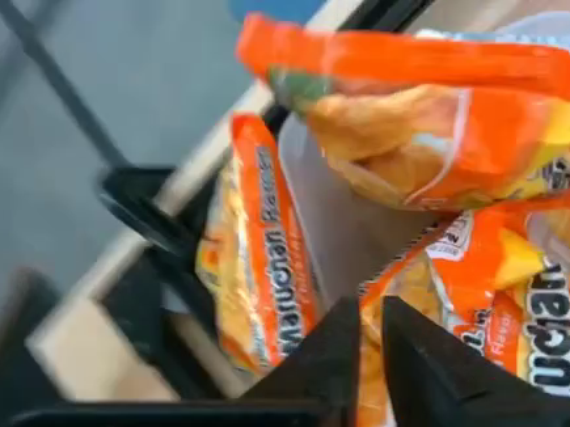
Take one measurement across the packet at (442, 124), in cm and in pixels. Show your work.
Real span ≈ 5.3 cm
Endpoints: (436, 209), (449, 39)
Span in the image = √((449 − 436)² + (209 − 39)²) = 170 px
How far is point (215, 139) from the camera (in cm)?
26.6
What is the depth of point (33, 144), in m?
1.465
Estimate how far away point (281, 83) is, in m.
0.125
